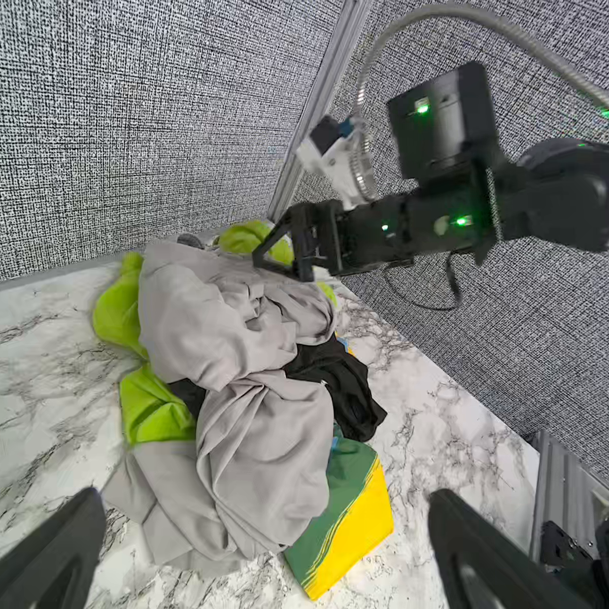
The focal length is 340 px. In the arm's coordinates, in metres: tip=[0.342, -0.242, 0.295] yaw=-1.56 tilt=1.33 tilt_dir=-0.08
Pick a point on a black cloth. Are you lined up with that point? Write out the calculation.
Black cloth: pixel (324, 362)
Going straight down, the gripper lands: below the image
Gap right in the image ≈ 0.166 m
Gap up in the image ≈ 0.264 m
Image right, in the arm's axes = (cos(yaw), sin(yaw)) = (cos(-1.56), sin(-1.56)) = (0.011, -1.000)
Image up, in the arm's axes = (-sin(yaw), cos(yaw)) = (1.000, 0.011)
Move = gap right × image right + gap up × image up = 0.166 × (0.011, -1.000) + 0.264 × (1.000, 0.011) = (0.266, -0.163) m
New position = tip + move = (0.342, -0.242) + (0.266, -0.163) = (0.608, -0.405) m
Distance to move = √(0.266² + (-0.163)²) = 0.312 m
Lined up (within 0.02 m)? 0.312 ≥ 0.02, so no
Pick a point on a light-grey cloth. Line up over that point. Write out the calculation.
Light-grey cloth: pixel (226, 496)
Going straight down, the gripper lands: below the image
Gap right in the image ≈ 0.051 m
Gap up in the image ≈ 0.103 m
Image right, in the arm's axes = (cos(yaw), sin(yaw)) = (cos(-1.56), sin(-1.56)) = (0.011, -1.000)
Image up, in the arm's axes = (-sin(yaw), cos(yaw)) = (1.000, 0.011)
Move = gap right × image right + gap up × image up = 0.051 × (0.011, -1.000) + 0.103 × (1.000, 0.011) = (0.104, -0.050) m
New position = tip + move = (0.342, -0.242) + (0.104, -0.050) = (0.446, -0.292) m
Distance to move = √(0.104² + (-0.050)²) = 0.115 m
Already lined up (within 0.02 m)? 0.115 ≥ 0.02, so no
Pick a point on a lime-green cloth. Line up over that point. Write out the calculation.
Lime-green cloth: pixel (158, 419)
Going straight down, the gripper lands: below the image
Gap right in the image ≈ -0.029 m
Gap up in the image ≈ 0.175 m
Image right, in the arm's axes = (cos(yaw), sin(yaw)) = (cos(-1.56), sin(-1.56)) = (0.011, -1.000)
Image up, in the arm's axes = (-sin(yaw), cos(yaw)) = (1.000, 0.011)
Move = gap right × image right + gap up × image up = -0.029 × (0.011, -1.000) + 0.175 × (1.000, 0.011) = (0.175, 0.031) m
New position = tip + move = (0.342, -0.242) + (0.175, 0.031) = (0.517, -0.211) m
Distance to move = √(0.175² + 0.031²) = 0.178 m
Already lined up (within 0.02 m)? 0.178 ≥ 0.02, so no
